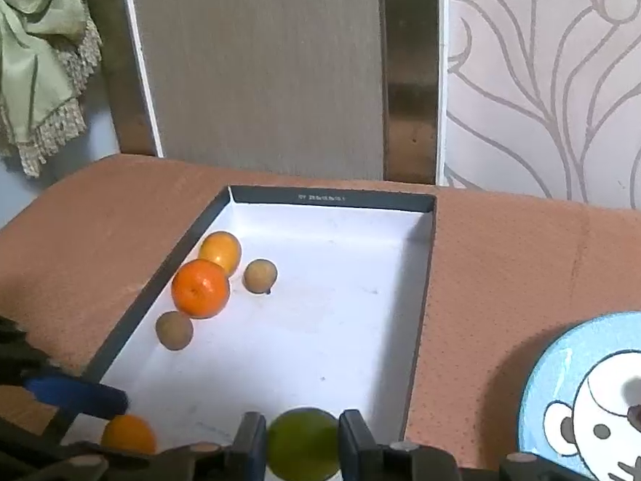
### Of the two sideways gaps around the blue cartoon plate @ (582, 404), is the gap to the left border the smaller one?
a: no
b: yes
a

### A time-of-flight sensor at the camera times light round trips. Which gives the shorter round trip: the green lime @ (303, 437) or the tangerine @ (198, 283)?
a: the tangerine
b: the green lime
b

### In a 1x2 grid whose cells are indexed by decreasing x, which cell contains the blue cartoon plate @ (582, 404), column 1 or column 0?
a: column 1
b: column 0
b

### Of the tangerine @ (198, 283) and the green lime @ (303, 437), is the tangerine @ (198, 283) the one that isn't nearer the camera?
a: no
b: yes
b

### If a scanner bar swept this photo starting at its right side, which would it pass over later, the tangerine @ (198, 283) or the green lime @ (303, 437)?
a: the tangerine
b: the green lime
a

### Sharing only one half of the picture, right or left, which half would mostly leave out the tangerine @ (198, 283)?
a: right
b: left
a

